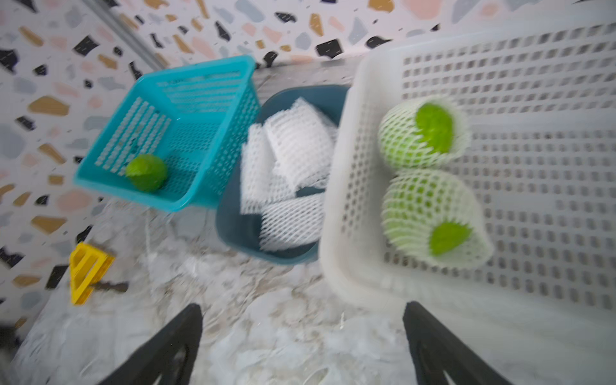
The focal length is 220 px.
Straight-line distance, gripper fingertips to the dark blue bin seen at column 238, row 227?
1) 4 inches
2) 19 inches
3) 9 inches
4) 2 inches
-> 3
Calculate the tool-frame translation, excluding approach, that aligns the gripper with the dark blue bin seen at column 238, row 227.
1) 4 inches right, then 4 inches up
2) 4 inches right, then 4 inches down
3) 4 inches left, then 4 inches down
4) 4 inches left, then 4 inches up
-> 3
